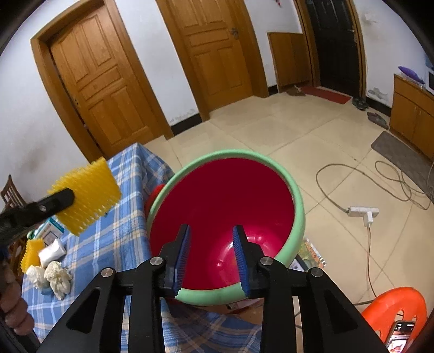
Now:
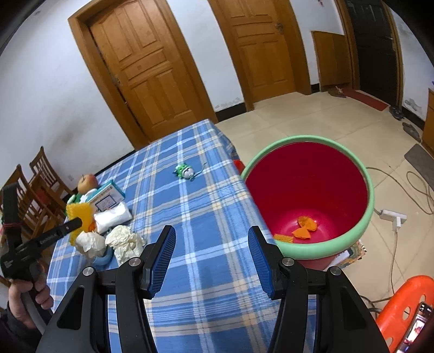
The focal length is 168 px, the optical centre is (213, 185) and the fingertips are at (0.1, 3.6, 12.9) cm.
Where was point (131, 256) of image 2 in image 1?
[61, 288]
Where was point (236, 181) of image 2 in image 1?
[135, 218]
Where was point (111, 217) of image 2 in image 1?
[49, 253]
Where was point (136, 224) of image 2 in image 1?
[68, 259]
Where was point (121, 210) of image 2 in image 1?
[56, 247]
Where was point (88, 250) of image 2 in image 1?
[35, 282]
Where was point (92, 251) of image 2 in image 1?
[39, 283]
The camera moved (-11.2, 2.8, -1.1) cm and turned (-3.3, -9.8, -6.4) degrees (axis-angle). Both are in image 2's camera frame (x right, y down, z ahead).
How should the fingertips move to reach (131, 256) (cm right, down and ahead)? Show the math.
In image 1: (61, 288)
Lens distortion: too large to triangulate
Depth: about 19.4 cm
Right of the camera: about -11.2 cm
Down from the camera: about 9.5 cm
From the fingertips = (right, down, depth) - fingertips = (-11.2, 9.5, 19.4) - (0.1, 3.6, 12.9) = (-11.3, 5.9, 6.5) cm
Would the fingertips close on that exact spot? no
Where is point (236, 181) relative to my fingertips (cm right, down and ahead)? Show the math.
In image 1: (135, 218)
Lens distortion: too large to triangulate
Depth: about 24.9 cm
Right of the camera = (x - centre x) * depth / focal length = (236 - 213) * 24.9 / 168 = 3.4 cm
Down from the camera = (y - centre y) * depth / focal length = (181 - 185) * 24.9 / 168 = -0.6 cm
From the fingertips = (right, down, depth) - fingertips = (3.4, -0.6, 24.9) - (0.1, 3.6, 12.9) = (3.3, -4.2, 12.0) cm
Would the fingertips close on that exact spot? no
